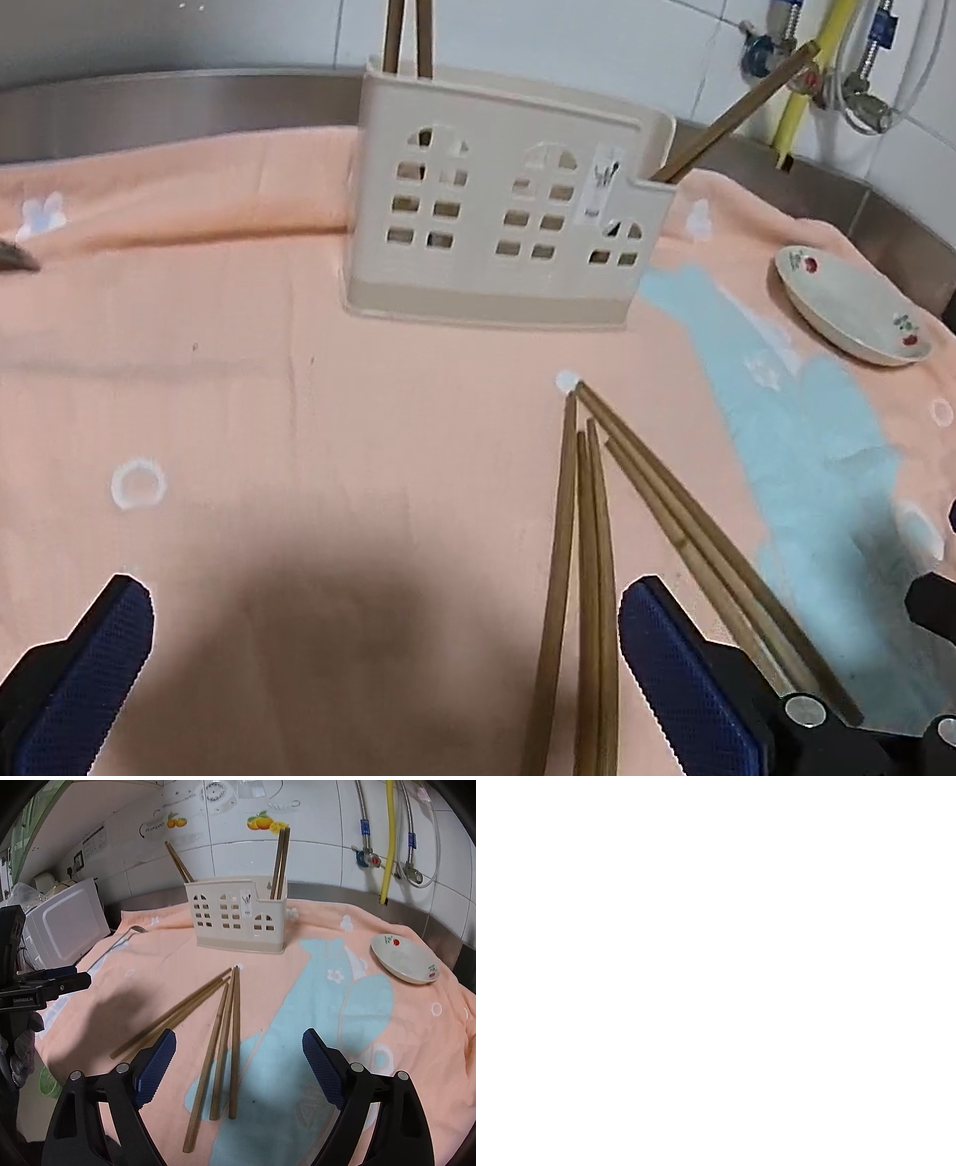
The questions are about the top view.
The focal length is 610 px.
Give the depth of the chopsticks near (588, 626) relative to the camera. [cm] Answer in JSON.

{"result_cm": 22.4}

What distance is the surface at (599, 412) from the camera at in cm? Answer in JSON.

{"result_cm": 32.7}

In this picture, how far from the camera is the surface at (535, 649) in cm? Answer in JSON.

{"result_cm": 21.4}

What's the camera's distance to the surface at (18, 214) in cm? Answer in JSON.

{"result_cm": 32.5}

